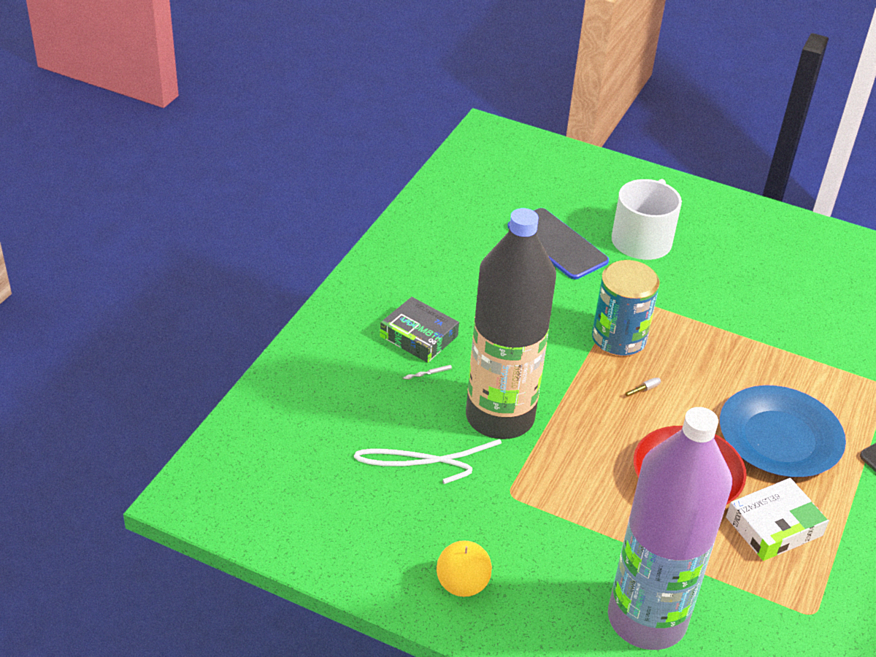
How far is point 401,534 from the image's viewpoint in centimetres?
148.6

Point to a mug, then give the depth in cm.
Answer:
(646, 228), 184.2 cm

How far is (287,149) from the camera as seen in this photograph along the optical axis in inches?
121.94

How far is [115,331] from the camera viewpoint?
8.534ft

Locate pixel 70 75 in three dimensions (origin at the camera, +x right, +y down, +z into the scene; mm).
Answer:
(-923, -635, 3268)

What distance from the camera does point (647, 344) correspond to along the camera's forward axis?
5.722 ft

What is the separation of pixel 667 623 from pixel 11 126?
2.294m

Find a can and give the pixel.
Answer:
(625, 307)

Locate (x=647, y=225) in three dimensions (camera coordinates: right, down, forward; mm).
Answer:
(296, -146, 1837)

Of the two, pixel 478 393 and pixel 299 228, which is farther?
pixel 299 228

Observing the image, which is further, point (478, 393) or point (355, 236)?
point (355, 236)

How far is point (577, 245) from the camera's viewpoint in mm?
1881

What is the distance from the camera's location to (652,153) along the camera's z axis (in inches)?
124.58

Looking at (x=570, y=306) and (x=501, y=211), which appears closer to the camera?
(x=570, y=306)

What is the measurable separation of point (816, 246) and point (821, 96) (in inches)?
63.58

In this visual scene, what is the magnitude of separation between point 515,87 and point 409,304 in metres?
1.736

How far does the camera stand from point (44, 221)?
9.343ft

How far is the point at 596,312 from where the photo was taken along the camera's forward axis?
171.8 centimetres

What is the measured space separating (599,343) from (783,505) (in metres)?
0.339
